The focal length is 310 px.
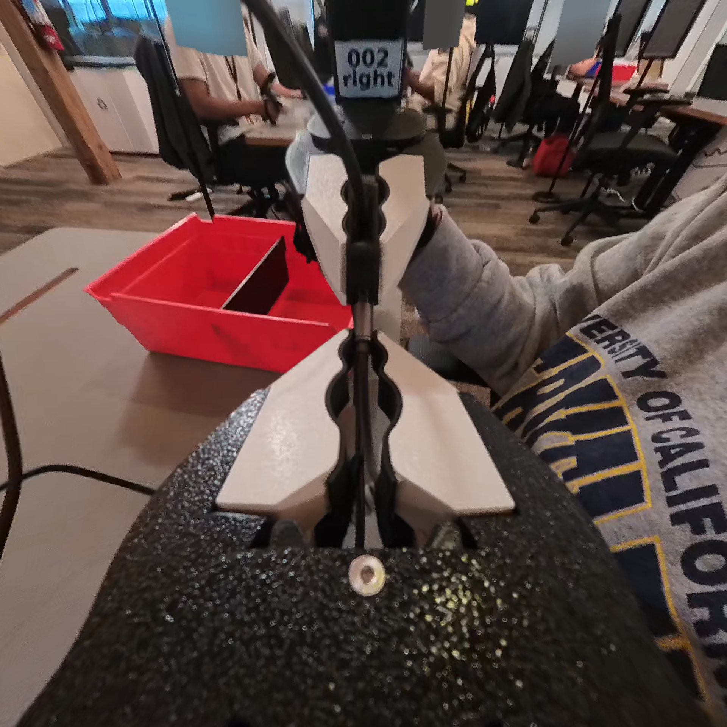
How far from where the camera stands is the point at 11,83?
10.414 feet

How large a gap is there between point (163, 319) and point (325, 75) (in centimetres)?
385.3

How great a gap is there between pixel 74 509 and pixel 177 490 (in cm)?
32.1

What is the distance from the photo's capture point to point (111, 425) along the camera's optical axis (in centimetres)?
33.5

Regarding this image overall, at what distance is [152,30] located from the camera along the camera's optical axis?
3539 mm

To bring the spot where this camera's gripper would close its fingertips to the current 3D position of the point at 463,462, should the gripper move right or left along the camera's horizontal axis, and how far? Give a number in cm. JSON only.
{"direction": "right", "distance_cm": 2.4}

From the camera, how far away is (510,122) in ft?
11.142

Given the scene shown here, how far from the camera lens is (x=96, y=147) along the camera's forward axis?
271.9 centimetres

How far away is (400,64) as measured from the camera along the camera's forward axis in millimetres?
180

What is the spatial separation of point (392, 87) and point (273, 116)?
1830 millimetres

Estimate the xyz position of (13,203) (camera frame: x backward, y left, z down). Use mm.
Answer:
(-2552, 2925, -1338)

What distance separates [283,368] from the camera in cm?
37.0

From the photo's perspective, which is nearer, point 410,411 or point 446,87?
point 410,411

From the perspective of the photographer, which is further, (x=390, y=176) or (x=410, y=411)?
(x=390, y=176)

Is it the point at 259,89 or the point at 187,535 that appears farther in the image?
the point at 259,89

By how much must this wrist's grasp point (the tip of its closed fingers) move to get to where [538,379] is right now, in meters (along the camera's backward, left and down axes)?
(-0.153, -0.175, 0.032)

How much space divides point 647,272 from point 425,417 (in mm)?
314

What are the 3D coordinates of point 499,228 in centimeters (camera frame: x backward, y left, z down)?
(-233.2, -104.1, -102.9)

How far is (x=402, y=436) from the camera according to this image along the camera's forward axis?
0.262 feet

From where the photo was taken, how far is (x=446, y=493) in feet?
0.217

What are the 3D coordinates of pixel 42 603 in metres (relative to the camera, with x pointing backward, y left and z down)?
(-0.230, 0.242, 0.181)

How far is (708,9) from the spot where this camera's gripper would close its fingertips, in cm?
621.3

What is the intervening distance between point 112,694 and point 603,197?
3.772 metres

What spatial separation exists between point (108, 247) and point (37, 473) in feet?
1.643

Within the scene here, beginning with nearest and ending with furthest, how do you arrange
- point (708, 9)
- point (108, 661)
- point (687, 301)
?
1. point (108, 661)
2. point (687, 301)
3. point (708, 9)

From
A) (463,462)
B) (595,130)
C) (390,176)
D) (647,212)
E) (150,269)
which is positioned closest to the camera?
(463,462)

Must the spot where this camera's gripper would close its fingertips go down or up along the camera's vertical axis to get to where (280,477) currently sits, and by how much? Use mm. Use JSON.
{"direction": "down", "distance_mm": 41}
